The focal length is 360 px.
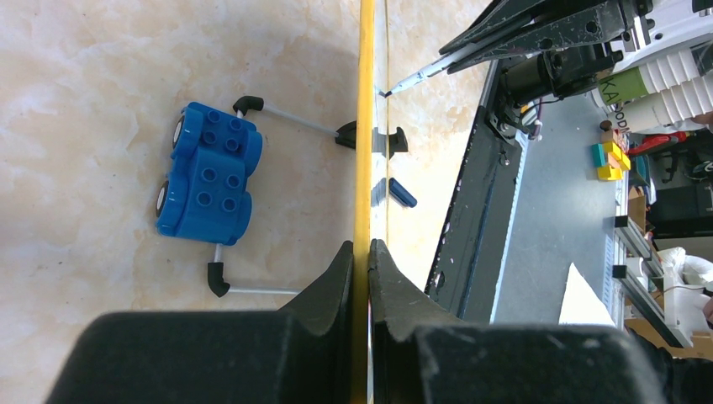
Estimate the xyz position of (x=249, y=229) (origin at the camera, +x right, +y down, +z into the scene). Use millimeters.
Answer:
(-88, 21, 284)

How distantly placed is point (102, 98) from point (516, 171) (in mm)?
527

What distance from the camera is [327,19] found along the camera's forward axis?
366mm

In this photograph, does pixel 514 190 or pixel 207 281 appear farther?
pixel 514 190

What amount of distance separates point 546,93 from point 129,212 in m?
0.547

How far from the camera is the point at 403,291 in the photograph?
9.5 cm

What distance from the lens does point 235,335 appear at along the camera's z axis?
4.0cm

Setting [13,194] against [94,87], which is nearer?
[13,194]

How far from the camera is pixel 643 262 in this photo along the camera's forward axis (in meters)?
0.870

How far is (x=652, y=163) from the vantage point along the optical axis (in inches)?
158.32

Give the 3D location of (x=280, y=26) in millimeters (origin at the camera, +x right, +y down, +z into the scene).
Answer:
(-75, -159, 328)

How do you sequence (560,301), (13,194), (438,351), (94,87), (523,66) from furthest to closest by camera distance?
(560,301) → (523,66) → (94,87) → (13,194) → (438,351)

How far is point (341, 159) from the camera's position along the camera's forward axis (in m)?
0.353

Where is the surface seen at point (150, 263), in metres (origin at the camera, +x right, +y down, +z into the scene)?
(-0.140, 0.040, 0.238)

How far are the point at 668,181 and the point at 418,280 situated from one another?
15.786ft

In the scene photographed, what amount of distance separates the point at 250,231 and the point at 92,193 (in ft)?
0.344

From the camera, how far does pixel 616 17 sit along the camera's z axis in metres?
0.209

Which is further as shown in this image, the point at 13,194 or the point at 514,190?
the point at 514,190

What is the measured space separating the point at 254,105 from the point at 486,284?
0.356 metres

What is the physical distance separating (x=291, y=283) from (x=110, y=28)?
0.222 meters

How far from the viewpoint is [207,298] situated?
0.257 metres

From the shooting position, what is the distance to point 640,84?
71.6 centimetres

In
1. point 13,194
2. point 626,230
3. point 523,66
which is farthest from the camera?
point 626,230
